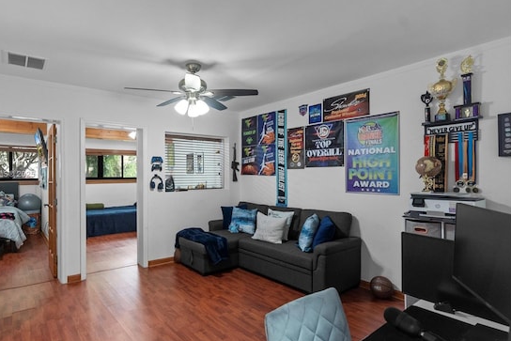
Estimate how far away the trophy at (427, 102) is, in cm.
307.8
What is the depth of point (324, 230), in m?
3.502
